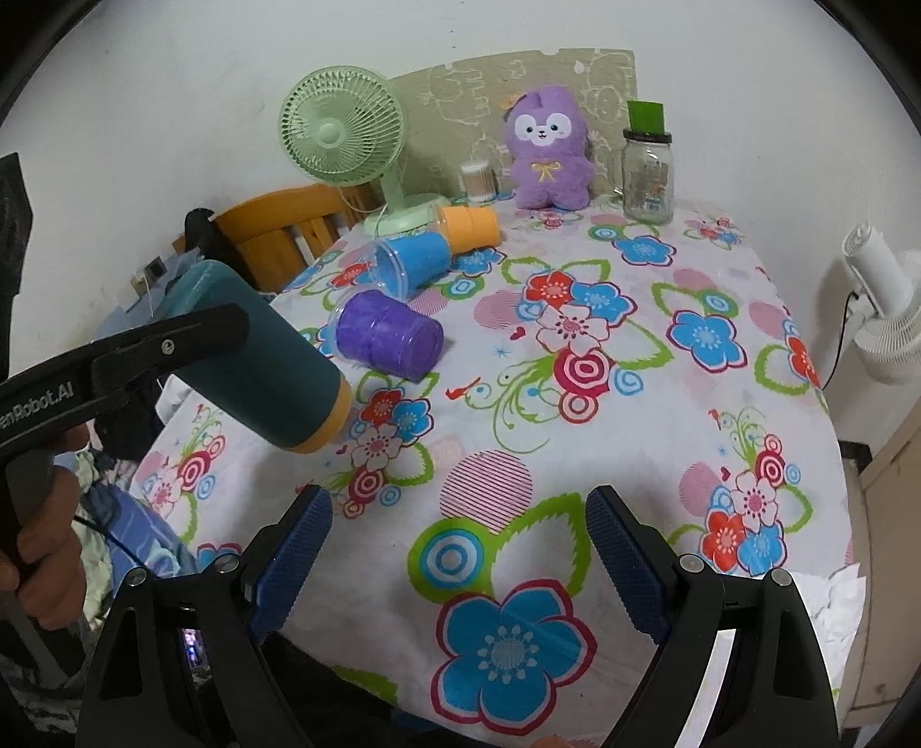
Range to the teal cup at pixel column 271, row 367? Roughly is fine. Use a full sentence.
Seen from the camera, the teal cup at pixel column 271, row 367 lies at a depth of 139 mm.

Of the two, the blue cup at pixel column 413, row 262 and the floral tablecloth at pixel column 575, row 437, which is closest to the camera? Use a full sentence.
For the blue cup at pixel column 413, row 262 versus the floral tablecloth, closer to the camera is the floral tablecloth.

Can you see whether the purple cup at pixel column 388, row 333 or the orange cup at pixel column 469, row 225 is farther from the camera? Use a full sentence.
Ranking the purple cup at pixel column 388, row 333 and the orange cup at pixel column 469, row 225 by depth, the farther comes out as the orange cup.

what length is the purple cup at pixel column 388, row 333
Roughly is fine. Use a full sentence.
Along its longest axis, the purple cup at pixel column 388, row 333 measures 94 mm.

